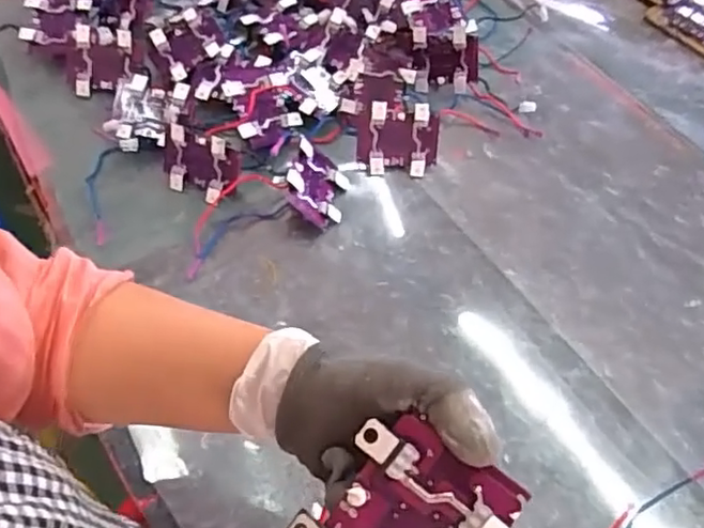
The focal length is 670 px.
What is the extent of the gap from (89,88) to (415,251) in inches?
18.80

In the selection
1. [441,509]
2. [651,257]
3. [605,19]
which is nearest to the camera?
[441,509]

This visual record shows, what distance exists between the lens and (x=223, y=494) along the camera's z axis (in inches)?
24.10

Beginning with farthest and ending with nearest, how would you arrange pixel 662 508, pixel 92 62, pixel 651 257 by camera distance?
1. pixel 92 62
2. pixel 651 257
3. pixel 662 508

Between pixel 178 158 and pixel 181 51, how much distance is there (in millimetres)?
182

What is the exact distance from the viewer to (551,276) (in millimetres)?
762

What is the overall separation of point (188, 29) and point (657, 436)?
29.20 inches

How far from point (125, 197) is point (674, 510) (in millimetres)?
685

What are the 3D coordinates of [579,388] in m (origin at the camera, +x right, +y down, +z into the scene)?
(0.234, 0.128, 0.694)

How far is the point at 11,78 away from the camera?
0.894 meters

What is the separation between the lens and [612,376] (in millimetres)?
704

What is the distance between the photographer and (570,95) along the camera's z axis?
92.0 centimetres

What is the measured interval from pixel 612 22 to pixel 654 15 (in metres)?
0.064

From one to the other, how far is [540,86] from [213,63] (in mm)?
443

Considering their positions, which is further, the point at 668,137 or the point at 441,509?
the point at 668,137

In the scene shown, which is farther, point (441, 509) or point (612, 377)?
point (612, 377)

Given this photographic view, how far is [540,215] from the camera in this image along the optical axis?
0.801m

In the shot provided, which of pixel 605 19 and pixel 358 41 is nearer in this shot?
pixel 358 41

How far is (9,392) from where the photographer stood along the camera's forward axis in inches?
13.95

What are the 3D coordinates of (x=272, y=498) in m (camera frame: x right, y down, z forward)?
(-0.072, 0.213, 0.610)

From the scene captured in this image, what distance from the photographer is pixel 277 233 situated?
2.563 feet

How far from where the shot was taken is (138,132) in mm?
807

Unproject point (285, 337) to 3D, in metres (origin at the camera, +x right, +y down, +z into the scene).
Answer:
(-0.036, 0.039, 0.362)
